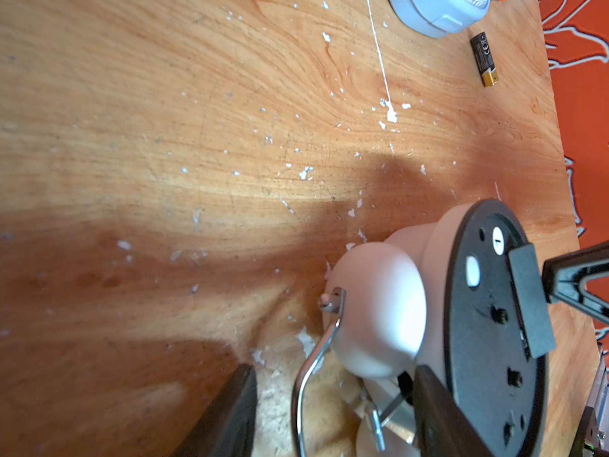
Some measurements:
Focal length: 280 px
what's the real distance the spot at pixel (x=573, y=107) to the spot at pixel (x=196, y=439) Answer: Approx. 78.6 centimetres.
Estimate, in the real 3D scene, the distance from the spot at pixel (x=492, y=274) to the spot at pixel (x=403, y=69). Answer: Approx. 14.3 centimetres.
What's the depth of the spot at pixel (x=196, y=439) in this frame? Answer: Approx. 7.0 centimetres.
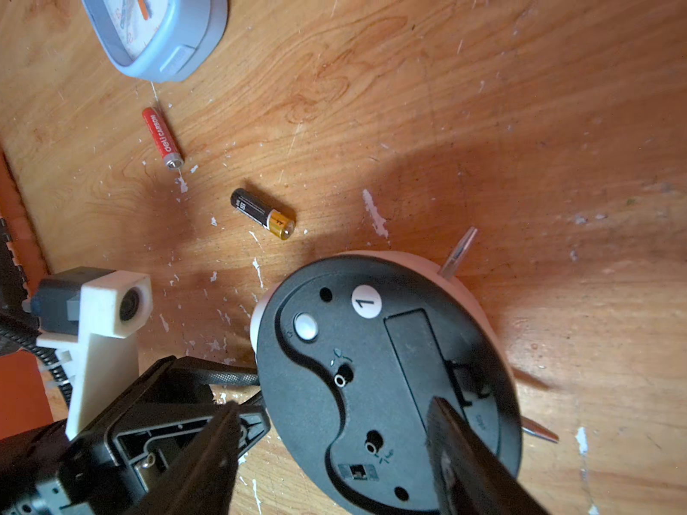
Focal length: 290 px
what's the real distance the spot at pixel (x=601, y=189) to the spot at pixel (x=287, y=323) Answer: Approx. 14.1 centimetres.
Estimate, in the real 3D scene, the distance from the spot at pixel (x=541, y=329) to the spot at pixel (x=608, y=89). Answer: Approx. 9.5 centimetres.
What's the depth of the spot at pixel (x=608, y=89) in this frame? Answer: Approx. 11.1 centimetres.
